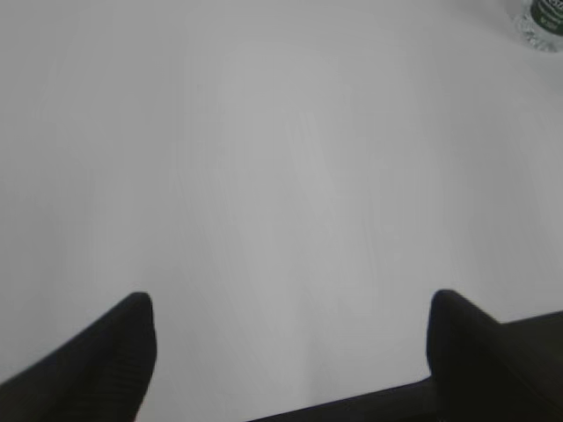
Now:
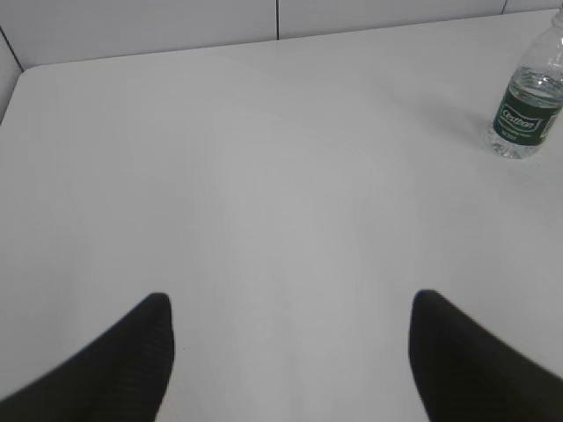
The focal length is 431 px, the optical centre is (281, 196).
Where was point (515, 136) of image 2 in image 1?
[556, 25]
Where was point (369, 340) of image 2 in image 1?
[372, 268]
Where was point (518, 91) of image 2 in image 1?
out of view
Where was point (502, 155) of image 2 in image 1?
[536, 47]
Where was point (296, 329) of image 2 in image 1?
[294, 256]
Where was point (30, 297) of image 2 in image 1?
[6, 225]
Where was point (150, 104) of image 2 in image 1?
out of view
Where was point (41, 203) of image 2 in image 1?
[5, 115]
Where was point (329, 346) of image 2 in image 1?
[329, 275]
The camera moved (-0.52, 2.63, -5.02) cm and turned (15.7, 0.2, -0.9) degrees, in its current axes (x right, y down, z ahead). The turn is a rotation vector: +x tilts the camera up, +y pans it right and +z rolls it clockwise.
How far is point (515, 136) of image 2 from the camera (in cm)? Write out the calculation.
Same point in image 1: (556, 25)
Lens distortion: small
Corrected for the turn = (556, 25) rotated by (-15.7, -0.2, 0.9) degrees = (538, 155)
Shift in x = 538 − 515 = 23 px
Pixels from centre = 538 − 281 = 257 px
Depth = (focal length × move right − pixels from centre × move ahead) / shift = (431 × (-0.52) − 257 × (-5.02)) / 23 = (-224.12 − (-1290.14)) / 23 = 1066.02 / 23 = 46.3 cm
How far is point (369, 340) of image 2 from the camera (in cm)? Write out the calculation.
Same point in image 1: (372, 268)
Lens distortion: small
Corrected for the turn = (372, 268) rotated by (-15.7, -0.2, 0.9) degrees = (376, 400)
Shift in y = 400 − 340 = 60 px
Pixels from centre = 400 − 196 = 204 px
Depth = (focal length × move down − pixels from centre × move ahead) / shift = (431 × 2.63 − 204 × (-5.02)) / 60 = (1133.53 − (-1024.08)) / 60 = 2157.61 / 60 = 36.0 cm
